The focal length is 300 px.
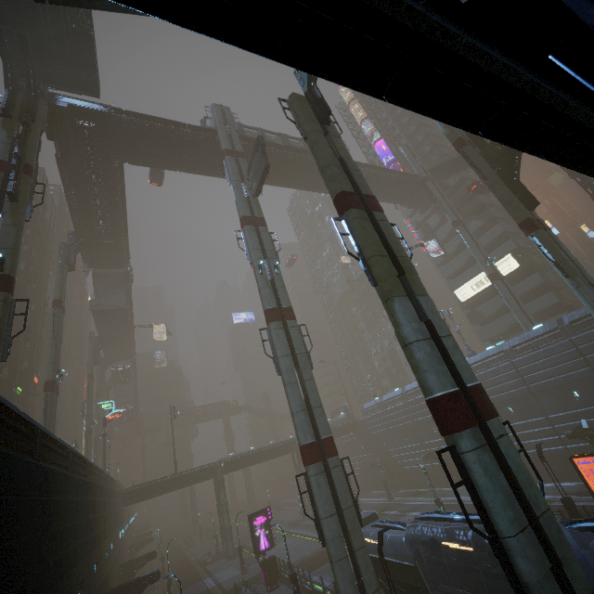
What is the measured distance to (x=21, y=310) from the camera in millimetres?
37438

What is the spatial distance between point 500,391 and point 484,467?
32.1 meters

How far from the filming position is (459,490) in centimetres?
3784

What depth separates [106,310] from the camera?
1903 inches

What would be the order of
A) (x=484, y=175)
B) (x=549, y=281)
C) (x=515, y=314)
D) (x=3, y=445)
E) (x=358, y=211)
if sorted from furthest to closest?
(x=549, y=281)
(x=515, y=314)
(x=484, y=175)
(x=358, y=211)
(x=3, y=445)

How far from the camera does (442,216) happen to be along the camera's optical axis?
172ft

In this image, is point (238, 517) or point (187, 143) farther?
point (238, 517)

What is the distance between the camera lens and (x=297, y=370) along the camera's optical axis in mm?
19484

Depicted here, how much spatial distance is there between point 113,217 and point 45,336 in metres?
32.1

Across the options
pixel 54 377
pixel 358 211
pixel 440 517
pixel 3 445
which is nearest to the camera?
pixel 3 445

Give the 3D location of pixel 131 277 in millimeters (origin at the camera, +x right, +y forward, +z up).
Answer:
(-25520, 45750, 2931)

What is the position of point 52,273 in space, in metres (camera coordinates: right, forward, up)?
(-48.84, 59.31, 4.73)

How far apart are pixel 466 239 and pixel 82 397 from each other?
8514cm

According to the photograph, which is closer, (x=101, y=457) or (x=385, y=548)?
(x=385, y=548)

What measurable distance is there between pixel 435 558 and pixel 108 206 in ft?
143

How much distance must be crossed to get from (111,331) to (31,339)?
44.5 feet

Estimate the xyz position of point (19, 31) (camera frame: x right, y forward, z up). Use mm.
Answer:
(-19362, 20688, 18522)

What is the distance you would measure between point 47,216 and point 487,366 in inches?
2828

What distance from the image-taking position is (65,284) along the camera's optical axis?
34.5m

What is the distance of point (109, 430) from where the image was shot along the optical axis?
74188mm

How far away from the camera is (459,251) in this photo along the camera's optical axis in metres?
51.2

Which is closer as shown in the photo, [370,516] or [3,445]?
[3,445]

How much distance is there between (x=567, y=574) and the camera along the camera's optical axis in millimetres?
7609
